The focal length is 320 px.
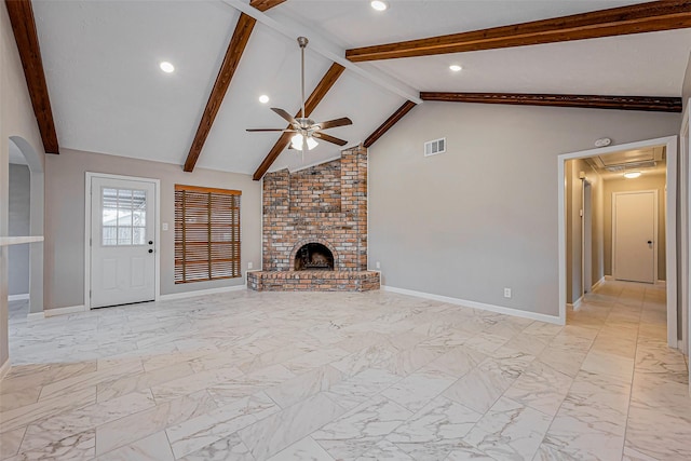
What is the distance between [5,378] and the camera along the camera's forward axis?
255cm

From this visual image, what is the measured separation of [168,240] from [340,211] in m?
3.15

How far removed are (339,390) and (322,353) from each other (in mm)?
704

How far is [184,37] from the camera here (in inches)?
136

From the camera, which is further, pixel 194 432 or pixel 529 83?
pixel 529 83

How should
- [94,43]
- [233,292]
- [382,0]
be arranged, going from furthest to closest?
1. [233,292]
2. [94,43]
3. [382,0]

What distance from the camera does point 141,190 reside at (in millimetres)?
5152

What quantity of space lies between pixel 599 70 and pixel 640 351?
2.67 m

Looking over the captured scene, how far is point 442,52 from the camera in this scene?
3314 mm

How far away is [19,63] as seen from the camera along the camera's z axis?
126 inches

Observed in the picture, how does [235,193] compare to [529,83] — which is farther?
[235,193]

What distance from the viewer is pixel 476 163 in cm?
464

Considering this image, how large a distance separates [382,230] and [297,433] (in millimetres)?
4497

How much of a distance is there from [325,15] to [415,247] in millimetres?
3649

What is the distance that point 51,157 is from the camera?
437 centimetres

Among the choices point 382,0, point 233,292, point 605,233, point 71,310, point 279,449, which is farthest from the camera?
point 605,233

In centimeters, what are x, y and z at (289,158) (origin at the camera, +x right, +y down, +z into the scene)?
(-110, -143, 631)

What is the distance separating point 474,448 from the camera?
173cm

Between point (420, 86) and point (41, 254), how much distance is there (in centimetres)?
579

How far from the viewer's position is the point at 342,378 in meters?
2.52

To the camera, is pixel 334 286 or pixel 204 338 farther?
pixel 334 286

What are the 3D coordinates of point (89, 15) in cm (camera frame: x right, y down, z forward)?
(-248, -207, 308)

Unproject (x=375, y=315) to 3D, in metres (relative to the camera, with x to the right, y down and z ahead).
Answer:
(0.40, 1.15, 4.31)
